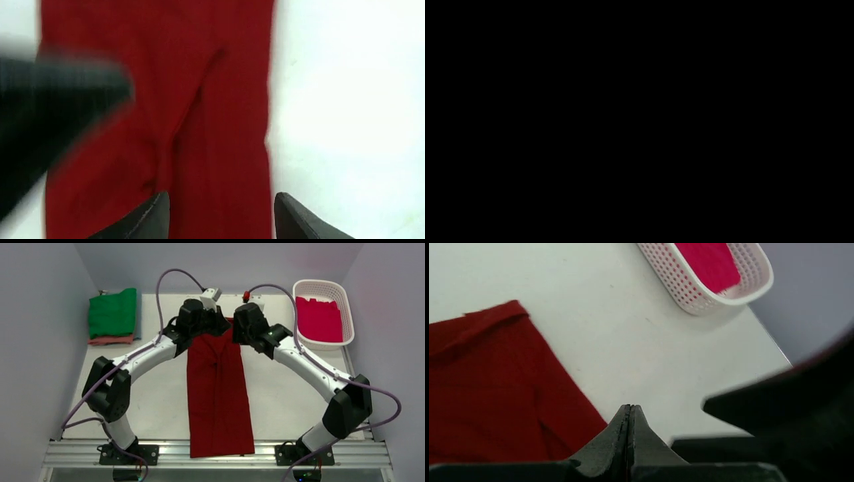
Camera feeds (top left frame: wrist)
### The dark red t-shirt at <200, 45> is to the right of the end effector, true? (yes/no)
No.

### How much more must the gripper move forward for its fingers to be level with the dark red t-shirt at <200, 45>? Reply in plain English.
Depth-wise, along the approach, the dark red t-shirt at <200, 45> lies in front of the fingers by 21 centimeters.

